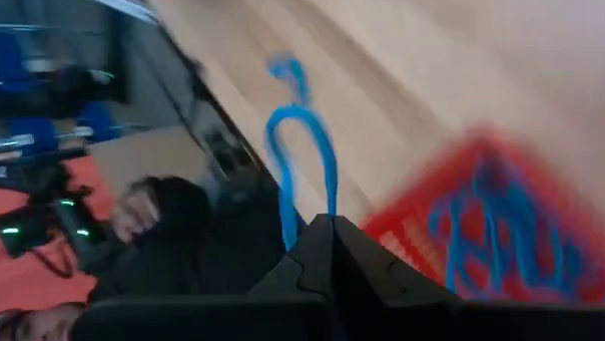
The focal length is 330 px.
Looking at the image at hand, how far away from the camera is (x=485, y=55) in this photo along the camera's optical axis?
18.2 centimetres

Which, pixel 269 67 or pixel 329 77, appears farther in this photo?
pixel 269 67

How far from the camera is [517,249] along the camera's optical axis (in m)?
0.191

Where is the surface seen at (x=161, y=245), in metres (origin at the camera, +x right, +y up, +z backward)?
(-0.181, -0.096, -0.415)

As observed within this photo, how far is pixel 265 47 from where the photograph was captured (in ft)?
1.065

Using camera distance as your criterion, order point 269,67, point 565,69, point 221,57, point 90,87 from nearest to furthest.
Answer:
1. point 565,69
2. point 269,67
3. point 221,57
4. point 90,87

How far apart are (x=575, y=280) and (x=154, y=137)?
2.515m

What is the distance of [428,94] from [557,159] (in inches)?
3.19

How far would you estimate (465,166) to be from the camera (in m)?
0.204

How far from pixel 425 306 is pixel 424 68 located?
197 mm

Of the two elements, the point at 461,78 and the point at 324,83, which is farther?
the point at 324,83

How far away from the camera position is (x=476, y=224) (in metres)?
0.206

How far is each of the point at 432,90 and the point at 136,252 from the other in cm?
39.2

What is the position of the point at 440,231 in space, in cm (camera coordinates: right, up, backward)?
(9.6, -4.2, -22.5)

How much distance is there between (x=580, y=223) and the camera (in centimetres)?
16.7

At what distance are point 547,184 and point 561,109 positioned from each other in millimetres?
40

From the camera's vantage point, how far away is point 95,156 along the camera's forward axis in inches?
83.74

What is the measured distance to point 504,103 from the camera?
181 millimetres

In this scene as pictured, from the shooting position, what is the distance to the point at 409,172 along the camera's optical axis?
0.787 feet

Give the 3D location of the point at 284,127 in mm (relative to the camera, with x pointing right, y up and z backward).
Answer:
(-18, 44, -337)

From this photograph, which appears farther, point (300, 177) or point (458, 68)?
point (300, 177)

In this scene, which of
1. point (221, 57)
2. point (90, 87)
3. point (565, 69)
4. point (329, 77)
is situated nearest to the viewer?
point (565, 69)

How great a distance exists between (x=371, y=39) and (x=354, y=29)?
1.8 cm
